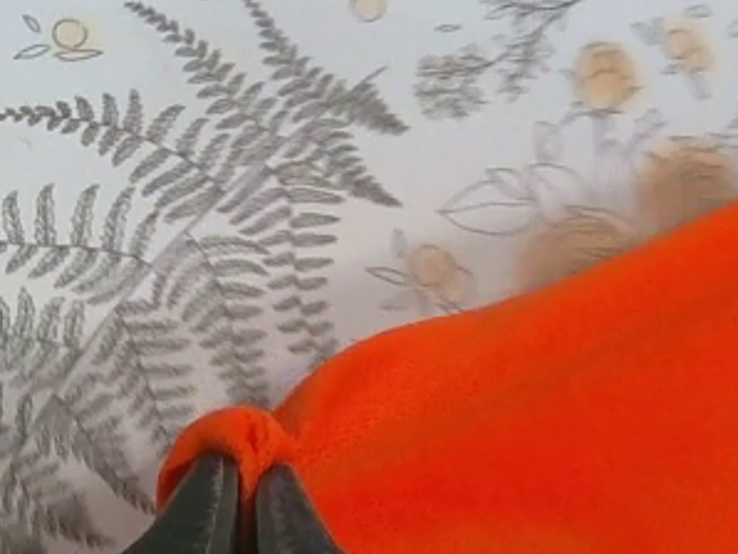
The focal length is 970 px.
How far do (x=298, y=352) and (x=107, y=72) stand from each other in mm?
77

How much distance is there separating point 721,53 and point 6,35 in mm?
188

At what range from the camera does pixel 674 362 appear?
240 millimetres

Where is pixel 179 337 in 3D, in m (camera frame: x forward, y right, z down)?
(0.214, -0.042, 0.014)

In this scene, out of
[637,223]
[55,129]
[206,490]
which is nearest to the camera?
[206,490]

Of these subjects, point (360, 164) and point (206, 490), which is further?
point (360, 164)

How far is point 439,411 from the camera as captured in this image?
8.34 inches

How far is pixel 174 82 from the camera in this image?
22.6 centimetres

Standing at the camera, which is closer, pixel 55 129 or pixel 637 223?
pixel 55 129

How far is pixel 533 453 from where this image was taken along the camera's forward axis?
0.223 meters

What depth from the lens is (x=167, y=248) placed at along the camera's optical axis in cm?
21.8

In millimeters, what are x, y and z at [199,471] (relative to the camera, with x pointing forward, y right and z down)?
(132, -24, 27)

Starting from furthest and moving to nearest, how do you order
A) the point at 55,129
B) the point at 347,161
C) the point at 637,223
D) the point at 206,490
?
1. the point at 637,223
2. the point at 347,161
3. the point at 55,129
4. the point at 206,490

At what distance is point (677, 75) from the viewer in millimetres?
274

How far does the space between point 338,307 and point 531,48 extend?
87 millimetres

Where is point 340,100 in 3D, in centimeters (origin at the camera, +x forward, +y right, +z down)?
(24.0, -0.7, -4.2)

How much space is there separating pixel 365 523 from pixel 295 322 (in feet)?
0.161

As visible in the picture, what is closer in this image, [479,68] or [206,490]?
[206,490]

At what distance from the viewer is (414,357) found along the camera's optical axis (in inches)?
8.24

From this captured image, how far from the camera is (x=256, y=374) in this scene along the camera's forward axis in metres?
0.218

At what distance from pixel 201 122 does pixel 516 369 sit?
91mm

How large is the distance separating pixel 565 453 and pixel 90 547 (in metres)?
0.109

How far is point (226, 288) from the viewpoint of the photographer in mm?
220
